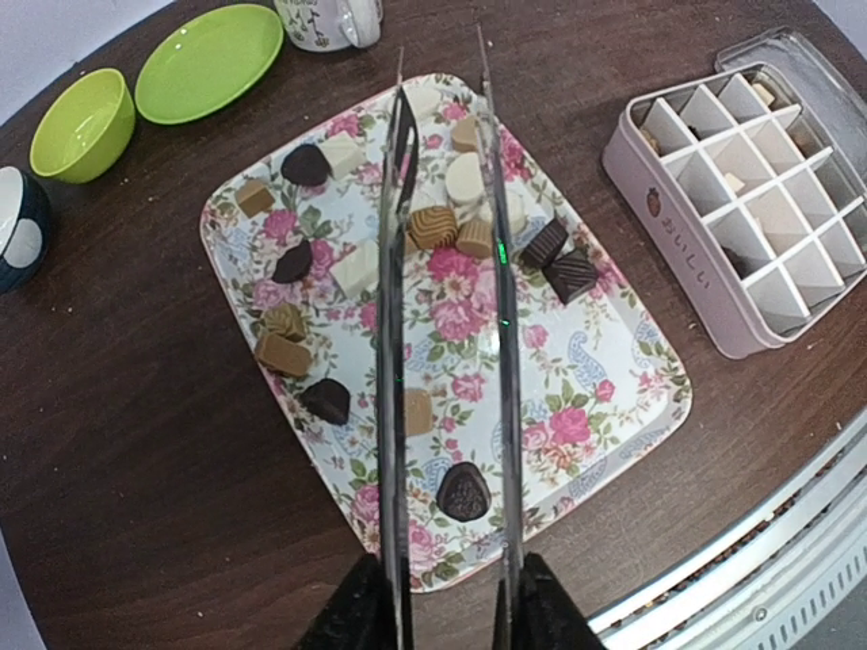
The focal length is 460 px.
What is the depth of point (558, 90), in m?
0.32
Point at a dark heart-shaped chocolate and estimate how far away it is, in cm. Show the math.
Pixel: (462, 494)
Edges: (450, 470), (474, 519)
Span in the image = sqrt((474 - 450)**2 + (519 - 470)**2) = 55 px
True span ~ 3.0 cm
Distance = focal length * true span / span in the image = 460 * 3.0 / 55 = 25.1 cm
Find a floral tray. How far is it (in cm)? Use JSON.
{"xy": [606, 392], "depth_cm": 26.3}
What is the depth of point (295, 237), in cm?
29.0
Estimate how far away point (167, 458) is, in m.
0.27
